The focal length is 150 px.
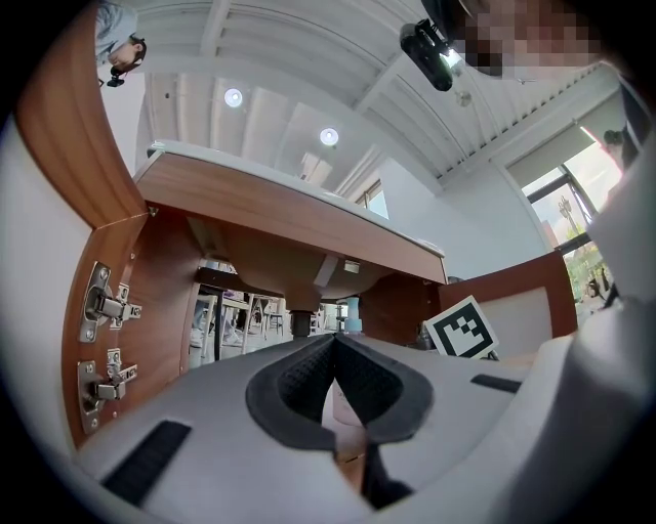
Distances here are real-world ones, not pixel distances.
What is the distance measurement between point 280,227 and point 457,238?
2663mm

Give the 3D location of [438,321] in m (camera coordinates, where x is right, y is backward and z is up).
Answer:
(0.116, -0.140, -0.069)

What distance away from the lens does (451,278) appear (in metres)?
1.37

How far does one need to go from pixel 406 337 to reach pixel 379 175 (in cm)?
454.7

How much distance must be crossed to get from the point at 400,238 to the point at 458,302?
0.19 metres

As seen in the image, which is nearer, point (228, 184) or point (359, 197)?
point (228, 184)

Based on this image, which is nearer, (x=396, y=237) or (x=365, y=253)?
(x=365, y=253)

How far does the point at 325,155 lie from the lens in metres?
4.53

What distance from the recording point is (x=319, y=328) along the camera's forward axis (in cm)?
481.6

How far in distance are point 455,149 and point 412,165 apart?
85.3 centimetres

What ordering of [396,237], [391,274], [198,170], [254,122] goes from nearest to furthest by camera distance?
1. [198,170]
2. [396,237]
3. [391,274]
4. [254,122]

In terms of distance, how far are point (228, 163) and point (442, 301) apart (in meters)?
0.46

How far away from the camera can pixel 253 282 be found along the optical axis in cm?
29.9

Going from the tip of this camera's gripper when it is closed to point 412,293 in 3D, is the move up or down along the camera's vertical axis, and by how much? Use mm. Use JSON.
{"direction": "down", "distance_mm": 45}

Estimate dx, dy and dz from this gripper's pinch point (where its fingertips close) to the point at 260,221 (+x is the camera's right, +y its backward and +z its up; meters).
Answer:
(-0.079, -0.039, 0.091)

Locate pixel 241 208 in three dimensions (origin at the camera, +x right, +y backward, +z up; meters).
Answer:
(-0.092, -0.143, 0.052)

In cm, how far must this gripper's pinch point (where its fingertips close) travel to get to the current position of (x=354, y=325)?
12.7

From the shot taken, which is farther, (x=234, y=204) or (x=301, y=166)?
(x=301, y=166)

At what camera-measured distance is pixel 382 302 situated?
489 millimetres

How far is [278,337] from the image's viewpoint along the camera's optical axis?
8.271ft

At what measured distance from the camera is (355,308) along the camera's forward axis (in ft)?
0.78

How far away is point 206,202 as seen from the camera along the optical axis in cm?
12.5

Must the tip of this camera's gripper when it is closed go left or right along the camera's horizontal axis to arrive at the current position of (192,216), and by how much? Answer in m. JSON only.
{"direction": "left", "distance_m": 0.142}

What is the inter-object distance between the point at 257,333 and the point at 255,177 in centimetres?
299.8

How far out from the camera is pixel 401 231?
27.3 cm

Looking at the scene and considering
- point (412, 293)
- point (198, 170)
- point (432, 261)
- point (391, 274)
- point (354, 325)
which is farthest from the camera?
point (391, 274)

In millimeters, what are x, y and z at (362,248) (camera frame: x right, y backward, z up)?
(44, -210, 14)
